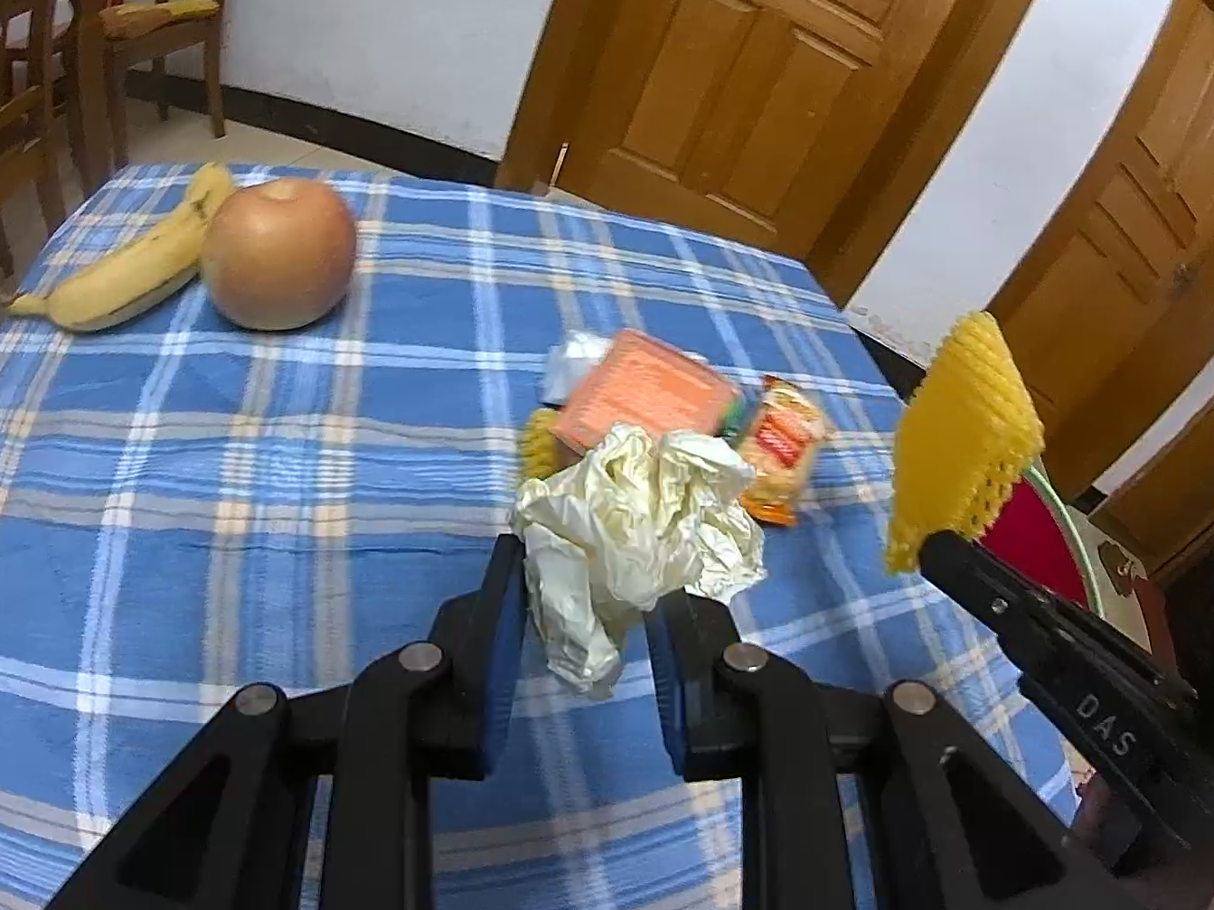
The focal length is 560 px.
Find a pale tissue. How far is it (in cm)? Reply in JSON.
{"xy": [635, 523], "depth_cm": 10.2}
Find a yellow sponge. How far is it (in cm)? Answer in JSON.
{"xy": [966, 437], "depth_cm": 14.7}
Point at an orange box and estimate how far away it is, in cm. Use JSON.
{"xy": [650, 385], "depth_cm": 17.9}
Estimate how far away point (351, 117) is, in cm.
133.0
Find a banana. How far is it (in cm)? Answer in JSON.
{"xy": [137, 275], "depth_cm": 18.0}
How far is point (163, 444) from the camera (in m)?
0.165
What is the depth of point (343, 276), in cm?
22.0
